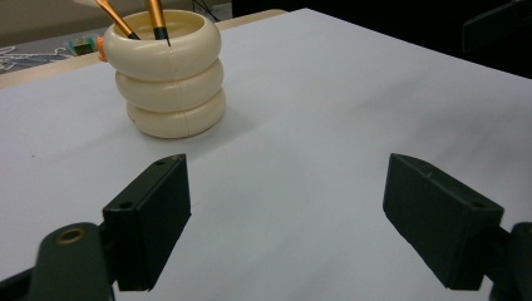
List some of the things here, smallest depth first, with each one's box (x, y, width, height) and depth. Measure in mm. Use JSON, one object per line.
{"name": "cream ribbed cup", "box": [103, 10, 123, 128], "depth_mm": 235}
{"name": "paintbrush", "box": [95, 0, 46, 40], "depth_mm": 240}
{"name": "paintbrush", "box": [147, 0, 24, 46], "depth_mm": 259}

